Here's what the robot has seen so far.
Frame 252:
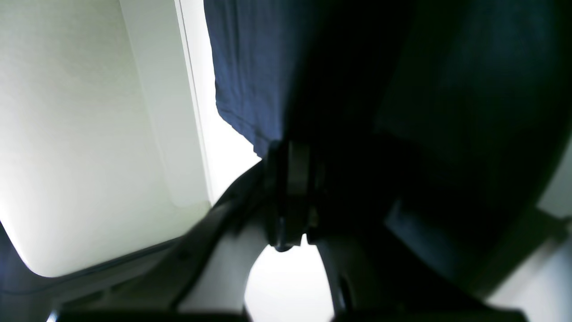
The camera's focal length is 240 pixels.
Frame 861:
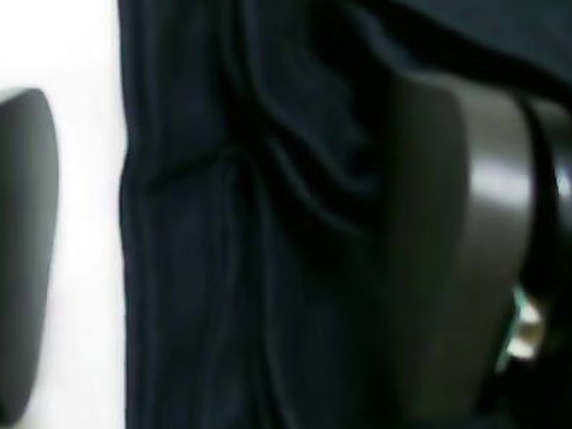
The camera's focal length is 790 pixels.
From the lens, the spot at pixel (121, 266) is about 13.1 cm away.
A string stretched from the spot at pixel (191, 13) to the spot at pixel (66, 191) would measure 3.5 cm.
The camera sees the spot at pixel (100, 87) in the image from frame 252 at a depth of 50.2 cm.
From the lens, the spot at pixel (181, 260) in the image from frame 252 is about 5.9 cm away.
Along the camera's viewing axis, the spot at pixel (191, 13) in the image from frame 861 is 12.5 cm out.
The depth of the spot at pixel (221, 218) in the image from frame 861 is 13.4 cm.
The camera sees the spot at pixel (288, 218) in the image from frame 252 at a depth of 9.8 cm.
